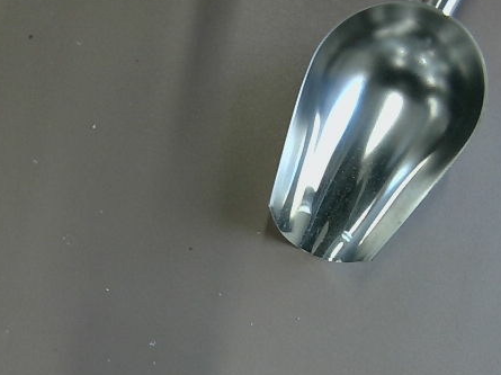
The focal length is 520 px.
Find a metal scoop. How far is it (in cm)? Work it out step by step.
Location: (388, 104)
Edges: (304, 81), (465, 142)
Apparent size = √((465 − 304)² + (142 − 81)²) = 172 px
Actual size ≈ 9.3 cm
Depth = focal length × actual size / apparent size = 520 × 9.3 / 172 = 28.1 cm
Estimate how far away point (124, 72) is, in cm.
32.2
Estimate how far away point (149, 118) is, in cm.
32.0
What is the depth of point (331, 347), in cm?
31.3
